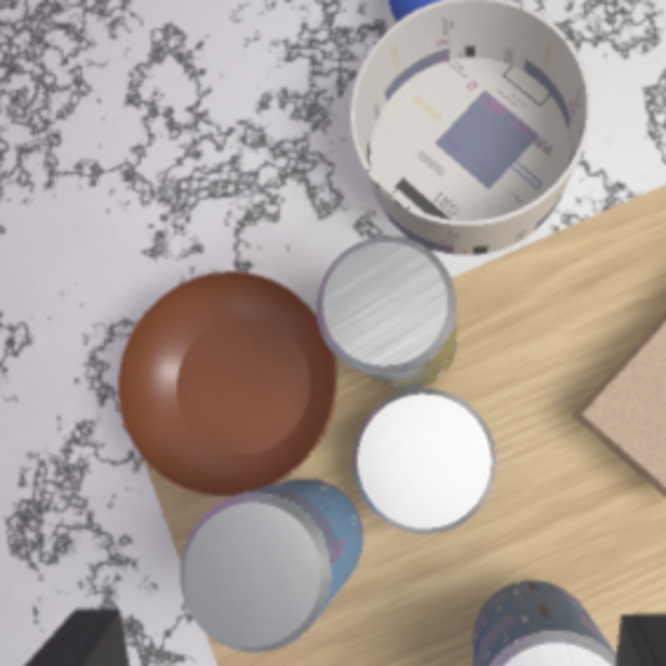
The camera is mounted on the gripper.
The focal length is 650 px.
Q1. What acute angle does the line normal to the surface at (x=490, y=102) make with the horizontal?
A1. About 90°.

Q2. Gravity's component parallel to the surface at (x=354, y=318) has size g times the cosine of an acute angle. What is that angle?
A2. About 90°.

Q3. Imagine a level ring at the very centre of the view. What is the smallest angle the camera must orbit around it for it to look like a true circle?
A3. About 14°.

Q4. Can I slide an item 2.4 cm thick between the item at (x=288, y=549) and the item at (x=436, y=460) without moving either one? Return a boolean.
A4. False

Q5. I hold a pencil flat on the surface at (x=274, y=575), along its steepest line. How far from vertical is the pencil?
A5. About 90°.

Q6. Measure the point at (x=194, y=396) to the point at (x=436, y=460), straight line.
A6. About 16.6 cm.

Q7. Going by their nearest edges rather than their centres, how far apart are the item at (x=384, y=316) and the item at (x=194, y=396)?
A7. About 1.0 cm.

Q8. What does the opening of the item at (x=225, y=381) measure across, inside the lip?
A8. About 13.4 cm.

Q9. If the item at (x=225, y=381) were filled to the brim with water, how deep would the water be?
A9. About 3.0 cm.

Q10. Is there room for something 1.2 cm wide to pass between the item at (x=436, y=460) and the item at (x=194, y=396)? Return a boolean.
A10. True

